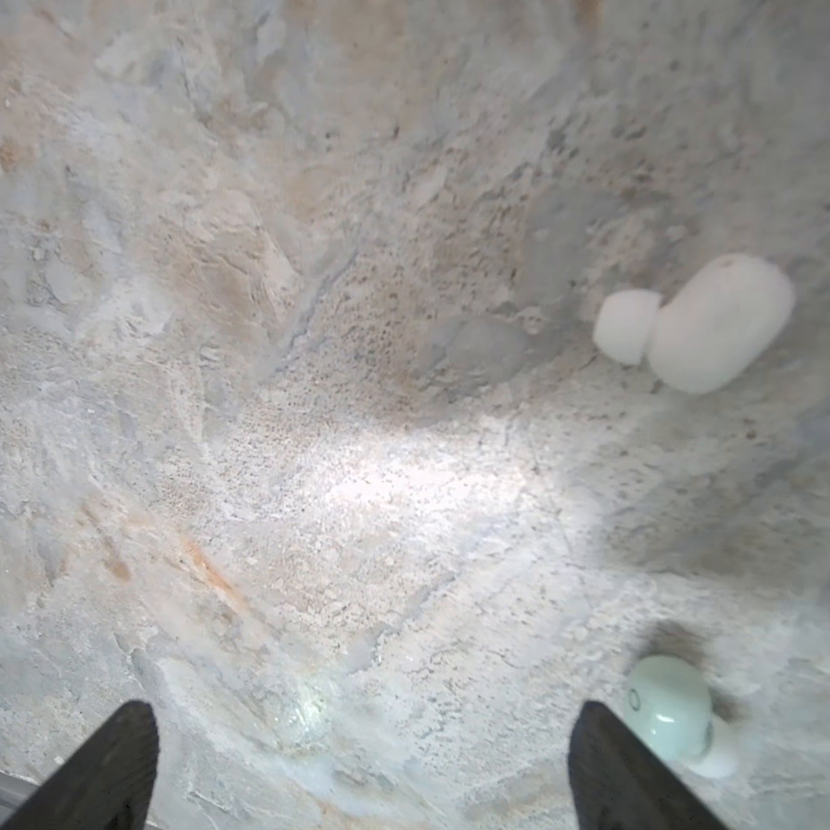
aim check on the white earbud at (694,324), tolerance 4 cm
No
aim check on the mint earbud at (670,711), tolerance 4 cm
No
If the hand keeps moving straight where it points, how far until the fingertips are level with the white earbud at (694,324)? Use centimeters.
About 2.1 cm
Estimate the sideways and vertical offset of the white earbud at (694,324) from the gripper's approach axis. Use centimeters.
5.3 cm right and 6.2 cm up
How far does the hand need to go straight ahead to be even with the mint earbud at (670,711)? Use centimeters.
About 1.8 cm
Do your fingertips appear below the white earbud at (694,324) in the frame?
Yes
